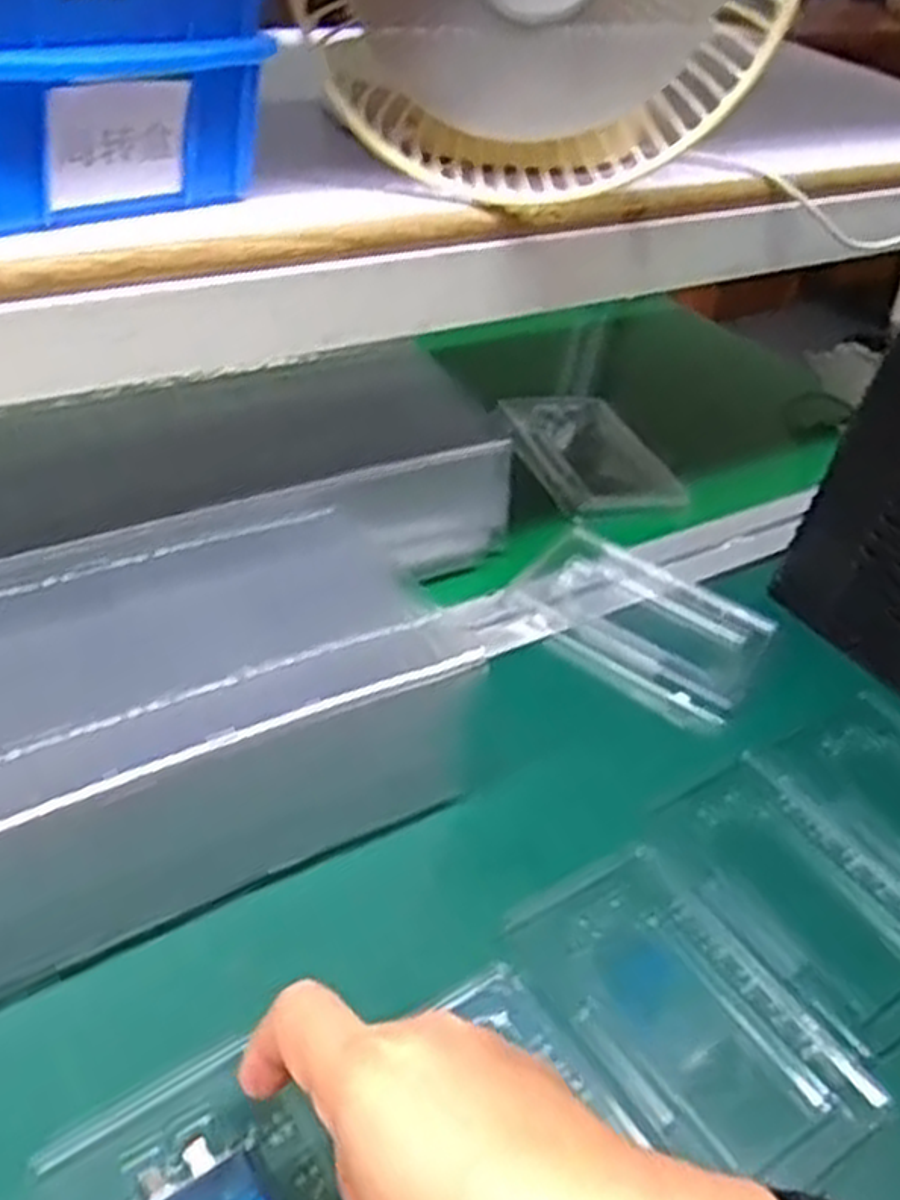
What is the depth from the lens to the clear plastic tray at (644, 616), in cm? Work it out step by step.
Edge pixels: (522, 576), (749, 688)
Physical size across the line of sight: about 13.9 cm
Size in pixels = sqrt((749 - 522)^2 + (688 - 576)^2) = 253 px
Focal length: about 1120 px
Depth = focal length * physical size / size in pixels = 1120 * 13.9 / 253 = 61.5 cm
